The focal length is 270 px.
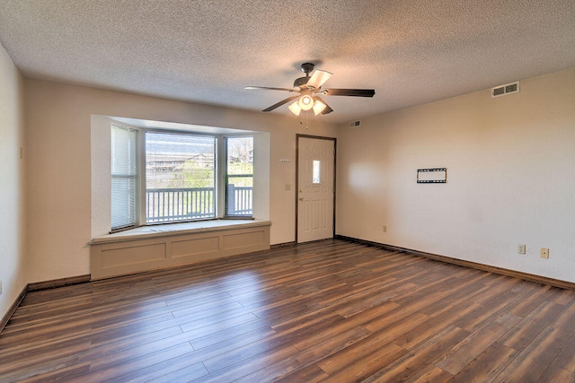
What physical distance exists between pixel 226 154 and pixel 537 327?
470 cm

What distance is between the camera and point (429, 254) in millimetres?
4434

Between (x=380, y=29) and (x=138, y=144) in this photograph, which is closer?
(x=380, y=29)

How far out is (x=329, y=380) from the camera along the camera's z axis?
5.63 feet

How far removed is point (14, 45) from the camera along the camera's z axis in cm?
242

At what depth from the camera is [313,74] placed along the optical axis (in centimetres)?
257

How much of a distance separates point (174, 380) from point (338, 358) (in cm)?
108

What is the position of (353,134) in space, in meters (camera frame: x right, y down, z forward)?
(1.35, -1.18, 5.62)

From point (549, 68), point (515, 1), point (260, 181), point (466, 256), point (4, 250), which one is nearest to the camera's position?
point (515, 1)

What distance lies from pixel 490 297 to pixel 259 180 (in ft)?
12.2

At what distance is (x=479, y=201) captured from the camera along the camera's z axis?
384 cm

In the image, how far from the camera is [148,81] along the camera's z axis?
10.9 ft

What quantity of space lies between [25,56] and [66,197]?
1.58 meters

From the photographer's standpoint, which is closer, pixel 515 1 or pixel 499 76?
pixel 515 1

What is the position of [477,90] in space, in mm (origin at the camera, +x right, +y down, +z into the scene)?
(2576, -1376, 3729)

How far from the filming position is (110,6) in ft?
6.27

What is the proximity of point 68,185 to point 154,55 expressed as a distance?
2.02 metres

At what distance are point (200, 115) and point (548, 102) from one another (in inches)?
179

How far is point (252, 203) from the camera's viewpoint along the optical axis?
17.1 feet

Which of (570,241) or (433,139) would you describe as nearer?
(570,241)

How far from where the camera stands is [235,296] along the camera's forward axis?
2971mm

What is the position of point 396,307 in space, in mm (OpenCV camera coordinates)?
(1075, 1142, 2709)

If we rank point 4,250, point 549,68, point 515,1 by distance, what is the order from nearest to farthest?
point 515,1
point 4,250
point 549,68
